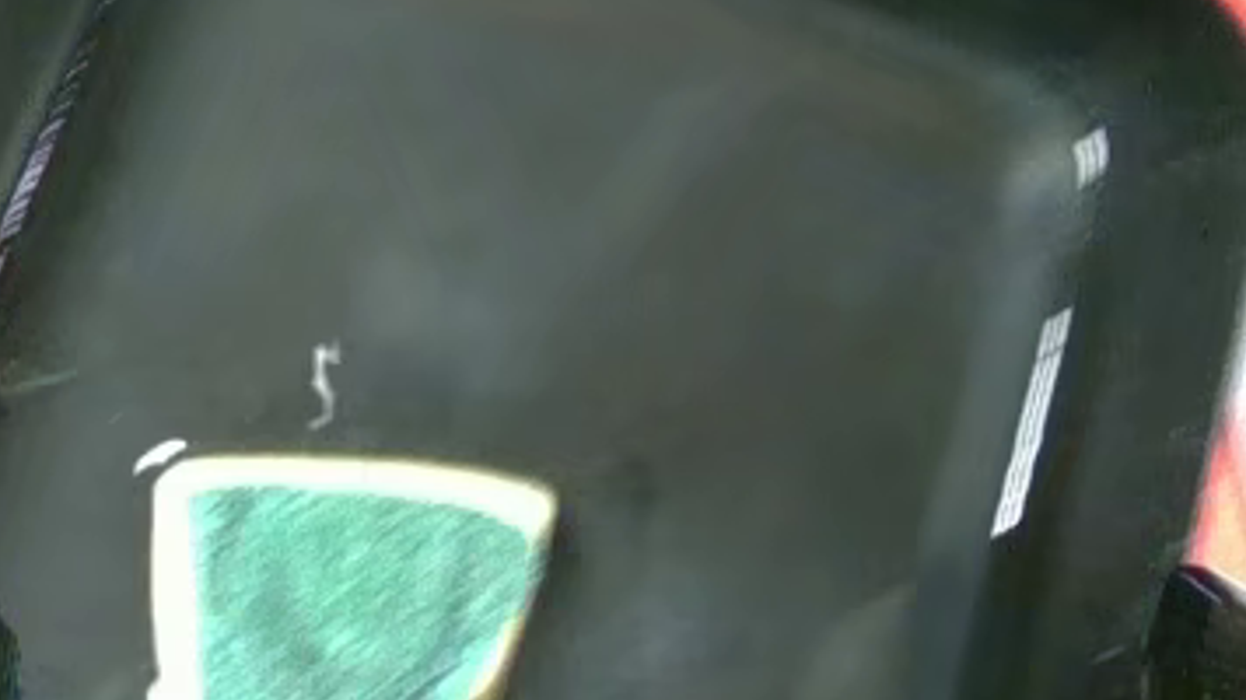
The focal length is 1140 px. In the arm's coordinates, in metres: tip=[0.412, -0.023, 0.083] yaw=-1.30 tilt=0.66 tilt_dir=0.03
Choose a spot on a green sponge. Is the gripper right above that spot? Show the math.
Green sponge: pixel (344, 565)
Where the gripper would land: (490, 558)
Gap right in the image ~ -0.020 m
Gap up in the image ~ -0.001 m
Image right, in the arm's axes = (cos(yaw), sin(yaw)) = (cos(-1.30), sin(-1.30)) = (0.267, -0.964)
Image up, in the arm's axes = (-sin(yaw), cos(yaw)) = (0.964, 0.267)
Move = gap right * image right + gap up * image up = -0.020 * (0.267, -0.964) + (-0.001) * (0.964, 0.267) = (-0.006, 0.019) m
New position = tip + move = (0.412, -0.023) + (-0.006, 0.019) = (0.406, -0.004) m
Length of the move = sqrt((-0.006)**2 + 0.019**2) = 0.01992 m
Lined up (within 0.02 m)? 0.01992 < 0.02, so yes
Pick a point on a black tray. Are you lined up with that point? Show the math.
Black tray: pixel (484, 61)
Where the gripper would land: (490, 558)
Gap right in the image ~ -0.001 m
Gap up in the image ~ 0.080 m
Image right, in the arm's axes = (cos(yaw), sin(yaw)) = (cos(-1.30), sin(-1.30)) = (0.267, -0.964)
Image up, in the arm's axes = (-sin(yaw), cos(yaw)) = (0.964, 0.267)
Move = gap right * image right + gap up * image up = -0.001 * (0.267, -0.964) + 0.080 * (0.964, 0.267) = (0.077, 0.022) m
New position = tip + move = (0.412, -0.023) + (0.077, 0.022) = (0.489, -0.001) m
Length of the move = sqrt(0.077**2 + 0.022**2) = 0.080 m
Lined up (within 0.02 m)? 0.080 >= 0.02, so no
